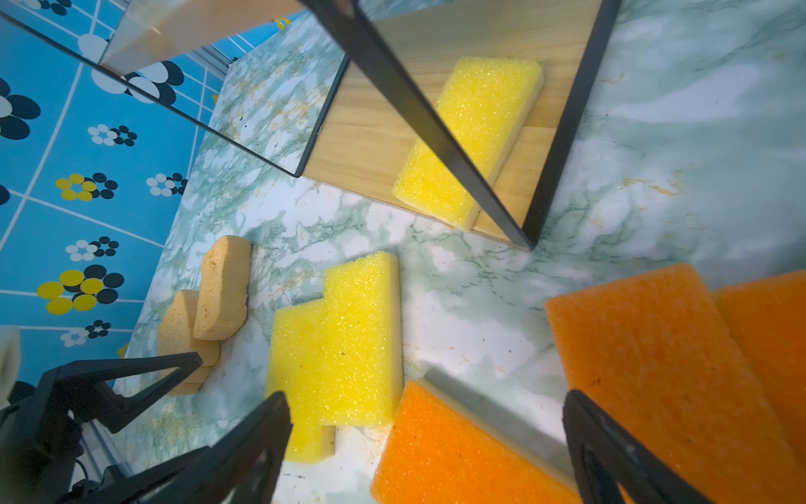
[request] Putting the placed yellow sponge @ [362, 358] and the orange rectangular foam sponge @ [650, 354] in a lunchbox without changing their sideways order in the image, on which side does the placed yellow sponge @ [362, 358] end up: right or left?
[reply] left
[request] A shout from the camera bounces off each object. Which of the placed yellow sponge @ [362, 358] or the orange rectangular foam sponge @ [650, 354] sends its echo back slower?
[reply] the placed yellow sponge
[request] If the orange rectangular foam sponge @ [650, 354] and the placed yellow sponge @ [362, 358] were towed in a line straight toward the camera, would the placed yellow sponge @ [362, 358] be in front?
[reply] no
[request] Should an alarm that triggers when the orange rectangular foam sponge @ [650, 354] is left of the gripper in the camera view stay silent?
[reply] yes
